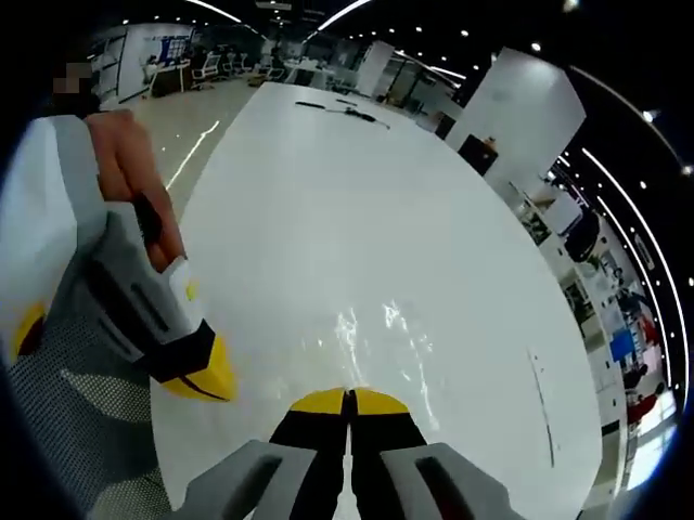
### Could you tell me how far apart pixel (271, 416) and pixel (298, 112) really are?
0.867 meters

### How far does pixel (363, 90) lie from the point of view of this shot?
3.584 meters

### I'd like the distance from the camera to pixel (271, 416).
0.170 meters

### Estimate the distance between the camera and pixel (228, 440).
0.141 meters

### How far are pixel (187, 437) and pixel (542, 328) from each other?
0.696 meters

